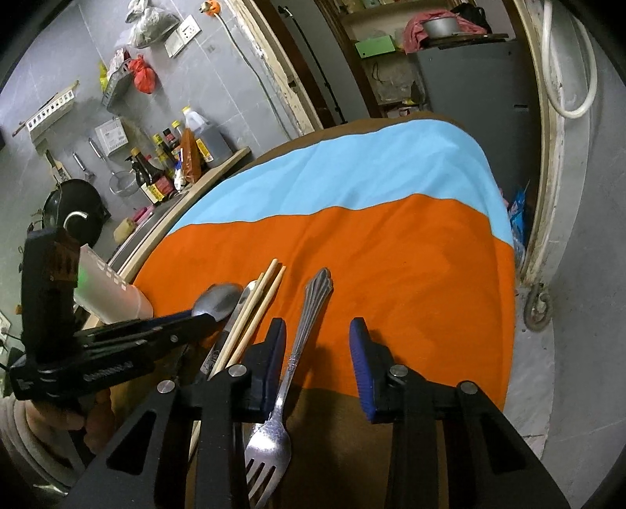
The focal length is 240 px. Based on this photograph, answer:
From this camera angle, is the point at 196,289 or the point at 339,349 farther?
the point at 196,289

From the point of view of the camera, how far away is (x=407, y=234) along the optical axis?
16.2cm

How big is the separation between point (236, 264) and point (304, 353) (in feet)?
0.432

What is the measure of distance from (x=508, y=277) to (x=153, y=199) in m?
1.096

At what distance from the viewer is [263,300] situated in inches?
7.02

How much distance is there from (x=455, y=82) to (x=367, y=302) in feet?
3.069

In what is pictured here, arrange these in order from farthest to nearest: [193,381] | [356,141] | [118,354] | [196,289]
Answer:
[356,141]
[196,289]
[193,381]
[118,354]

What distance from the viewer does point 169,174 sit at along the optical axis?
0.790 m

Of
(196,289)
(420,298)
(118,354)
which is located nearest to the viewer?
(118,354)

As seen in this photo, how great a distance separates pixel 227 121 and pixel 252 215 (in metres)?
0.614

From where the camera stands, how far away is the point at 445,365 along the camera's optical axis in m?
0.099

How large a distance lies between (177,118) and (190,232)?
2.427 ft

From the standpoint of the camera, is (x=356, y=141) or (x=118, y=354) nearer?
(x=118, y=354)

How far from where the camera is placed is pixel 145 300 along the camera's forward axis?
264 mm

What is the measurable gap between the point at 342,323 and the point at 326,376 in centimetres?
3.4

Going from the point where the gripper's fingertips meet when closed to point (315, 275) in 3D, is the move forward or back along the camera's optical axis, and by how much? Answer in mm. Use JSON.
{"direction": "forward", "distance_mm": 50}

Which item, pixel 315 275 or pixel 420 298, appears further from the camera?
pixel 315 275

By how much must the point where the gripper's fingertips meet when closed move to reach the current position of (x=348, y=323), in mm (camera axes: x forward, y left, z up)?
(10, -19, 1)

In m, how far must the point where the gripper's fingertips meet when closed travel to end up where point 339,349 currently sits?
0.018

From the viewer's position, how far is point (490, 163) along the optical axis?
0.745m

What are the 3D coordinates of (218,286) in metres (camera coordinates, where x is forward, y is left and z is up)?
(0.203, 0.086, -0.020)

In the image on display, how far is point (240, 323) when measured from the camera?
6.58 inches

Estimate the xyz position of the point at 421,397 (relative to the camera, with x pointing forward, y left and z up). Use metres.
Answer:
(0.064, -0.035, -0.043)

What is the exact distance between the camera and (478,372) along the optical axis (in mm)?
92

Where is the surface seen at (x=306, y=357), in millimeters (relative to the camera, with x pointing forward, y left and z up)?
(135, 5, -55)

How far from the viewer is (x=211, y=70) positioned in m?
0.523

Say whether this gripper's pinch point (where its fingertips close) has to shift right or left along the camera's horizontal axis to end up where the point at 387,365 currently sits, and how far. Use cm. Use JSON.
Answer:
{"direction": "right", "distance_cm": 2.7}
